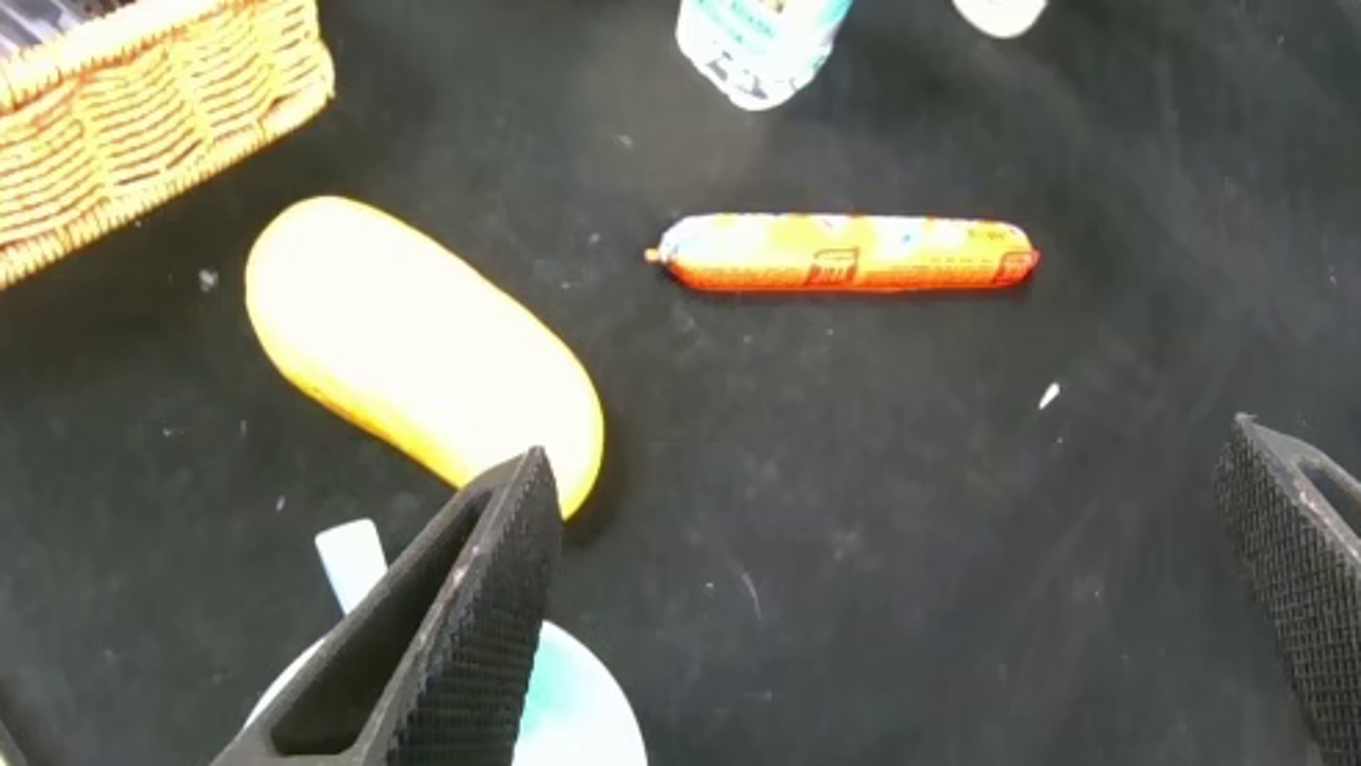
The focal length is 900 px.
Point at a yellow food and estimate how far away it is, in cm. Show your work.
Location: (399, 335)
Opposite edges: (259, 243), (595, 467)
Size in pixels = √((595 - 259)² + (467 - 243)²) = 404 px
Real size ≈ 11.1 cm
Distance = focal length · real size / size in pixels = 900 · 11.1 / 404 = 24.7 cm
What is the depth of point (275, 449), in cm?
26.7
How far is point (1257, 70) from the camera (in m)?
0.539
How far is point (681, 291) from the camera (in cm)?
33.9
